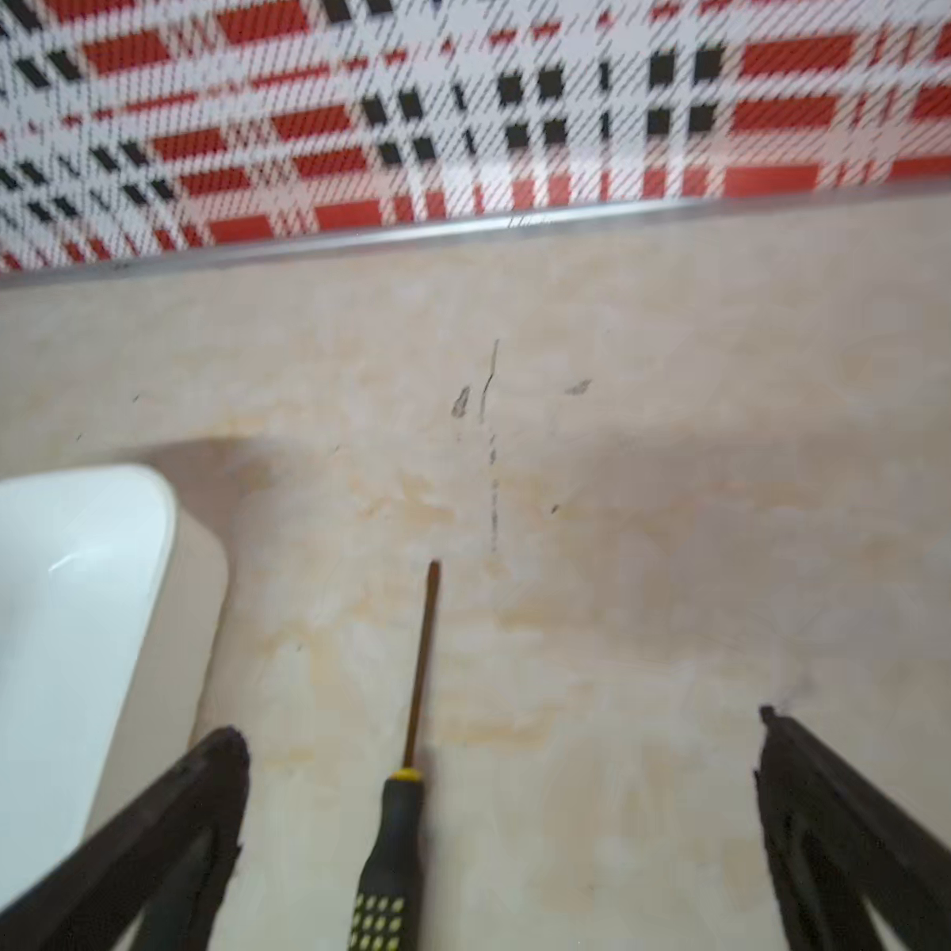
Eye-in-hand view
Query: how far is the bin at (4, 626) away from the gripper tips
Use cm. Number only.
Result: 35.4
Query: how far is the screwdriver at (390, 857) away from the gripper tips
Use cm. Number only.
Result: 16.6
